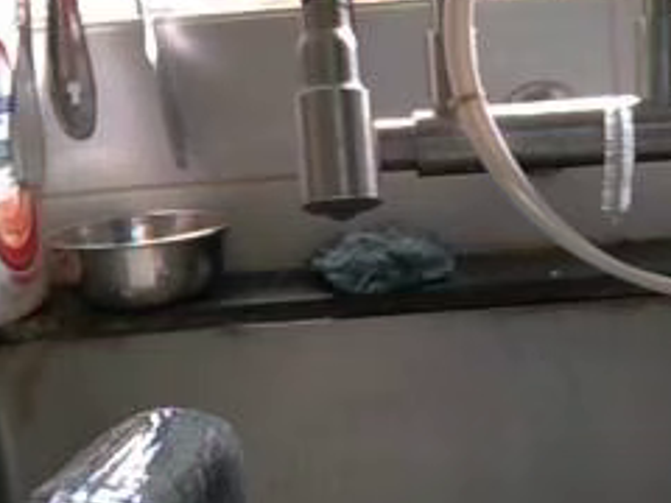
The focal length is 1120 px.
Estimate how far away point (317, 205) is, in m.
0.334
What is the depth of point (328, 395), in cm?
53.2
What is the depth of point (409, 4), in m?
0.524
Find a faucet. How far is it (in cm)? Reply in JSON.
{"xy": [557, 135], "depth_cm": 51.0}
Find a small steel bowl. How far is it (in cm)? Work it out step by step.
Location: (149, 261)
Opposite edges: (61, 275), (221, 248)
Size in the image = √((221 - 61)² + (275 - 248)²) = 162 px
Real size ≈ 8.1 cm
Distance = focal length × real size / size in the image = 1120 × 8.1 / 162 = 56.0 cm
